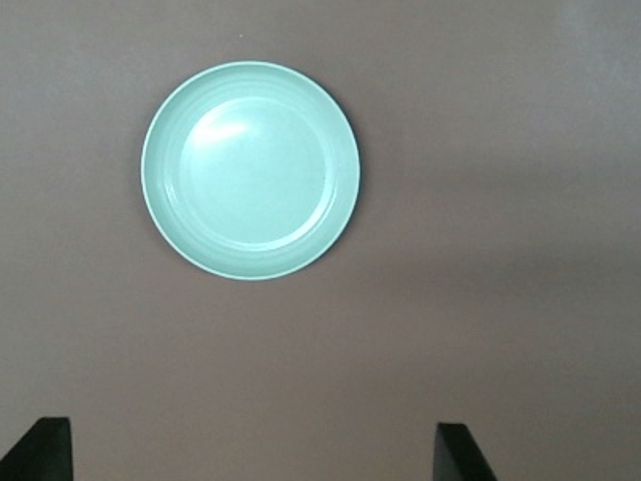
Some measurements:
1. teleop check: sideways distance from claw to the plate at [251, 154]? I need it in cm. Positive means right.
-3.0
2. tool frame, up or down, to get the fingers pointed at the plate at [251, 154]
up
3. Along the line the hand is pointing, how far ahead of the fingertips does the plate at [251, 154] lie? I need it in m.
0.425
